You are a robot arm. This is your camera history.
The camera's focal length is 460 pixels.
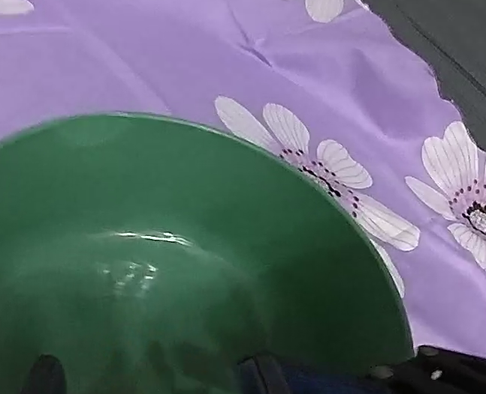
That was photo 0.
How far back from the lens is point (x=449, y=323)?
Its depth is about 36.4 centimetres.
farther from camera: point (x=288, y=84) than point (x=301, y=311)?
yes
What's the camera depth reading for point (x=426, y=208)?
Estimated at 51.2 centimetres.
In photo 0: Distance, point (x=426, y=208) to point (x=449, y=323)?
My estimate is 17.8 centimetres.
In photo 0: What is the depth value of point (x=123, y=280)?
Depth: 23.6 centimetres.
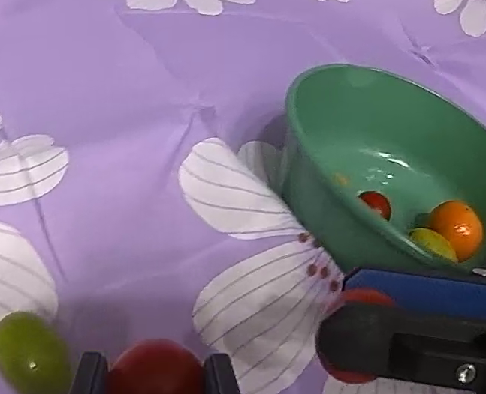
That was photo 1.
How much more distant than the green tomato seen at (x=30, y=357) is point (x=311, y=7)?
I'd say 51.6 centimetres.
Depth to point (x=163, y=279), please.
Somewhere near 24.8 centimetres.
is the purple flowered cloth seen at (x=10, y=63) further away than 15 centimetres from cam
yes
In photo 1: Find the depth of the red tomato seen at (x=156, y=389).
The depth is 10.8 centimetres.
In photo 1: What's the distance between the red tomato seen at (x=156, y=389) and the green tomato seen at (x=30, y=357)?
Approximately 9.4 centimetres.
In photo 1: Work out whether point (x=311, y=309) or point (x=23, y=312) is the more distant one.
Point (x=311, y=309), I'd say.
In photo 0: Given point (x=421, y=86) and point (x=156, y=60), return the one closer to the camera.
I'd say point (x=156, y=60).
